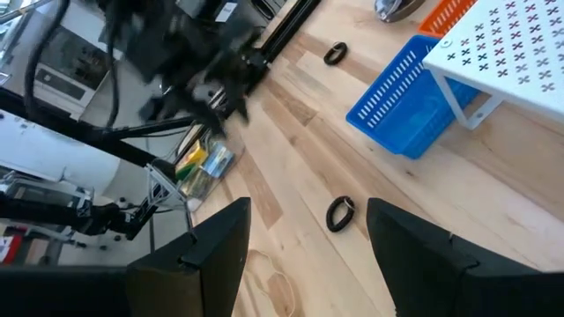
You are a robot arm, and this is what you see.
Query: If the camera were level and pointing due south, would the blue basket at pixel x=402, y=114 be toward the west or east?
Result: West
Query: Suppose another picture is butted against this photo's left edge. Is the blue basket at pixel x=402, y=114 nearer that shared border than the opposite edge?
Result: No
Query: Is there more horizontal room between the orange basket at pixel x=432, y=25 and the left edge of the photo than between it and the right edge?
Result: Yes
